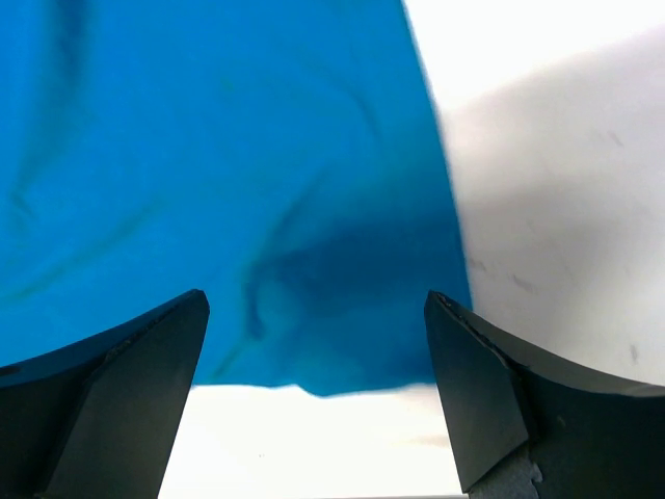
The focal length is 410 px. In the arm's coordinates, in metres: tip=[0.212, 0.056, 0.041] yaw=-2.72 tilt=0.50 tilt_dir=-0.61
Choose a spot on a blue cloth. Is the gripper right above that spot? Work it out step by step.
Blue cloth: at (208, 177)
Where the gripper would land: (337, 264)
Gap right in the image ≈ -0.057 m
Gap up in the image ≈ 0.033 m
Image right, in the arm's axes = (cos(yaw), sin(yaw)) = (cos(-2.72), sin(-2.72)) = (-0.912, -0.409)
Image up, in the arm's axes = (-sin(yaw), cos(yaw)) = (0.409, -0.912)
Move = gap right · image right + gap up · image up = -0.057 · (-0.912, -0.409) + 0.033 · (0.409, -0.912) = (0.065, -0.007) m
Target = tip + move = (0.212, 0.056) + (0.065, -0.007) = (0.277, 0.049) m
Length of the move = √(0.065² + (-0.007)²) = 0.065 m
Lined up (within 0.02 m)? 0.065 ≥ 0.02, so no
